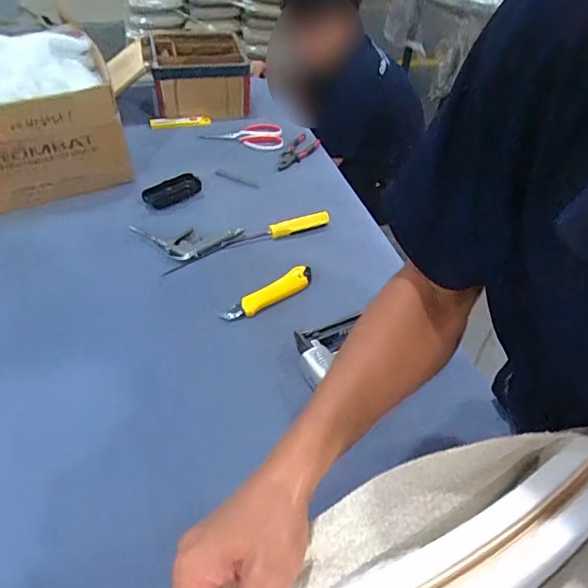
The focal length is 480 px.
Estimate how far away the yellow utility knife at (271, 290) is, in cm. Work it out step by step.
Opposite edges: (223, 320), (310, 269)
Real size across the line of sight ≈ 15.4 cm
Apparent size = √((310 - 223)² + (320 - 269)²) = 101 px
Distance from the camera = focal length × real size / apparent size = 480 × 15.4 / 101 = 73.2 cm
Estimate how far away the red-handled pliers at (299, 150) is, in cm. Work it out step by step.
Opposite edges: (282, 171), (315, 138)
Real size across the line of sight ≈ 10.0 cm
Apparent size = √((315 - 282)² + (171 - 138)²) = 47 px
Distance from the camera = focal length × real size / apparent size = 480 × 10.0 / 47 = 102.1 cm
